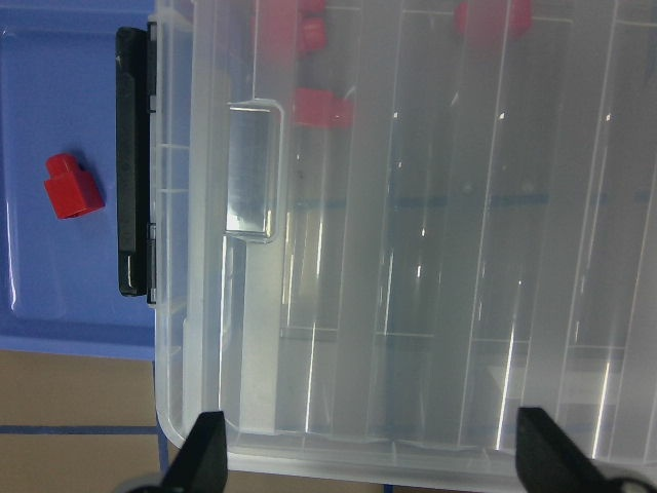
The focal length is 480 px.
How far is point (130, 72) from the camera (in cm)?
29.7
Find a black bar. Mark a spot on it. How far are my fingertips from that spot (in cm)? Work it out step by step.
Where the fingertips would meet: at (368, 419), depth ≈ 16.0 cm
Black bar: at (131, 164), depth ≈ 30.6 cm
Forward = object depth - fingertip depth = 30.6 - 16.0 = 14.6 cm
Right of the fingertips ≈ -14.1 cm
Down from the fingertips ≈ -11.1 cm
Straight-line distance = √(forward² + right² + down²) = √(14.6² + (-14.1)² + (-11.1)²) = 23.1 cm
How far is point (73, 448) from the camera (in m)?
0.507
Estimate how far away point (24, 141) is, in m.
0.458
